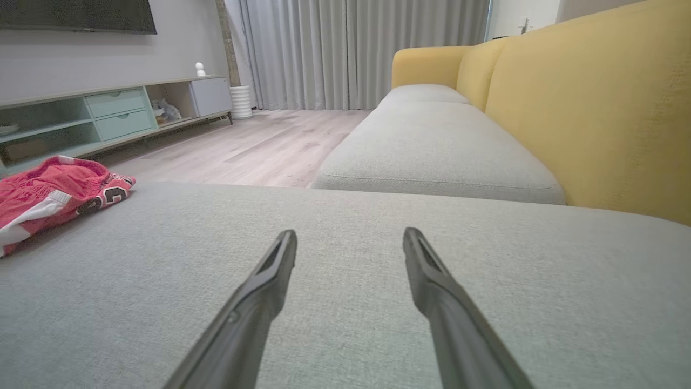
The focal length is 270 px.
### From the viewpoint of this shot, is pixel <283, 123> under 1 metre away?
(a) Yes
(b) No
b

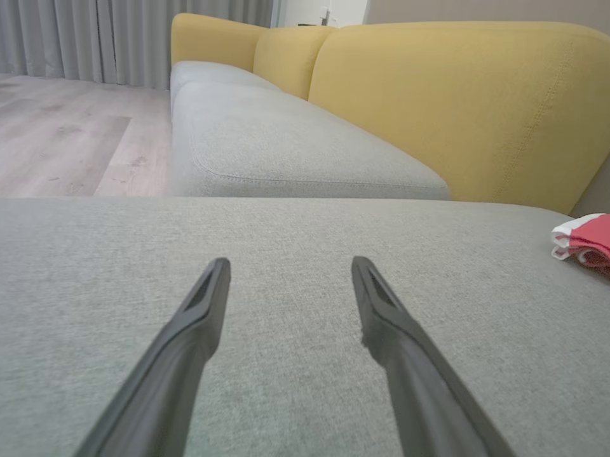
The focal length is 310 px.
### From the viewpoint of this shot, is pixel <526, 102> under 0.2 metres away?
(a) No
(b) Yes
a

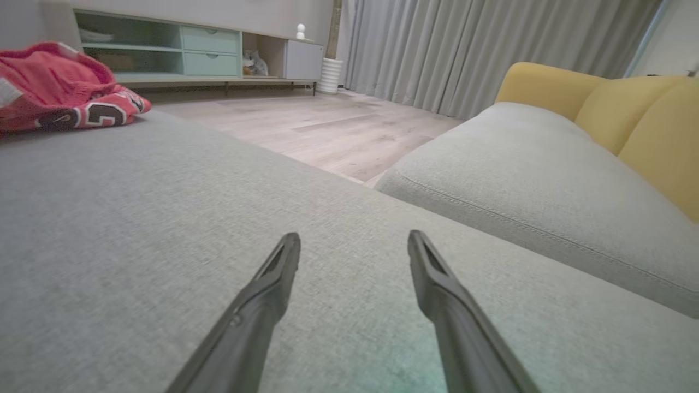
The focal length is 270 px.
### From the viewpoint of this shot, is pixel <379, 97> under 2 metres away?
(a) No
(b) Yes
a

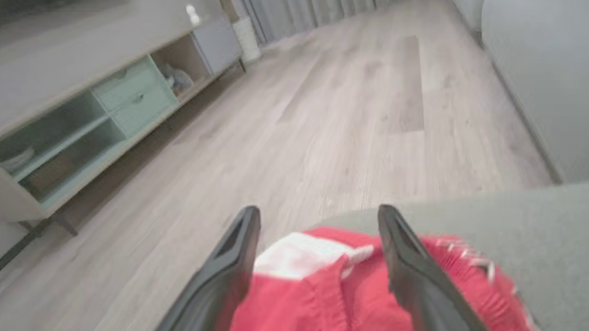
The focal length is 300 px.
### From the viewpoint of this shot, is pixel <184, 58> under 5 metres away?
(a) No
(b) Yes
b

